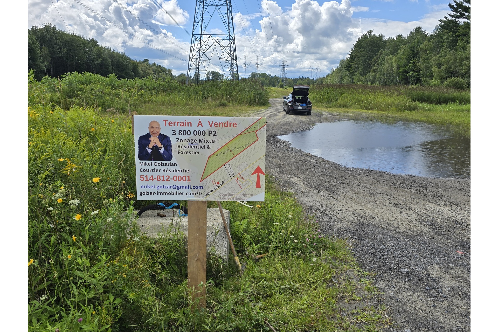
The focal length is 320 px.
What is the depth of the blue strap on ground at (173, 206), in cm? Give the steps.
Opposite edges: (159, 202), (186, 216)
True size ≈ 33.1 cm
Size in the image = √((186 − 159)² + (216 − 202)²) = 30 px
Depth = focal length × true size ÷ size in the image = 320 × 33.1 ÷ 30 = 353.1 cm
